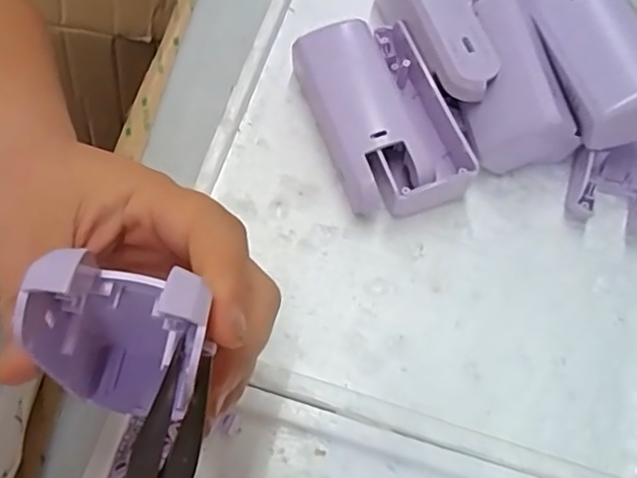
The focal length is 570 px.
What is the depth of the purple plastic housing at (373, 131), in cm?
30.7
